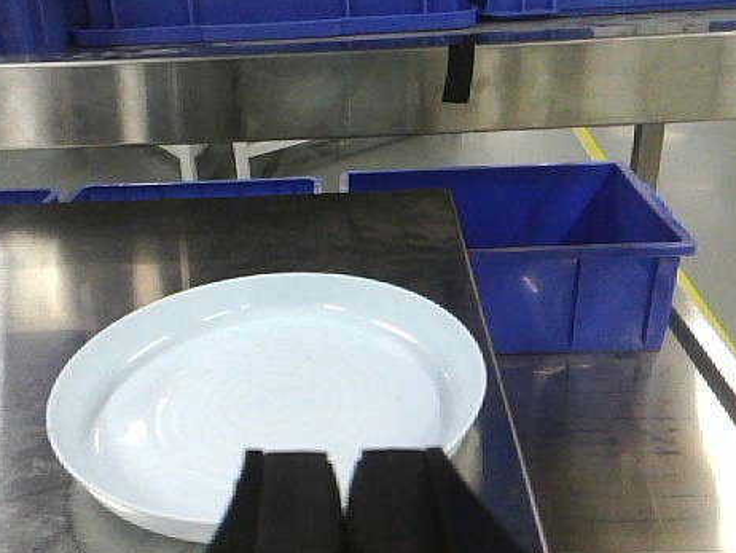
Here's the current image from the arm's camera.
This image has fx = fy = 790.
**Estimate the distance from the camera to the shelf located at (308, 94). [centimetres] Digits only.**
54.5

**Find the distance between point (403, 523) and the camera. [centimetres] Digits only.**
9.6

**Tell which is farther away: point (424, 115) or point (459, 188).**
point (459, 188)

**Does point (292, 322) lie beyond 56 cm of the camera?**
Nope

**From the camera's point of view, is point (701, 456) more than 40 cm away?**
Yep

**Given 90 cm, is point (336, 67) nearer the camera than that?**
Yep

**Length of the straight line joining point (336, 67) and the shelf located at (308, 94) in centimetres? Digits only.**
2.7

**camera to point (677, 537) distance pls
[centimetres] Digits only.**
79.7

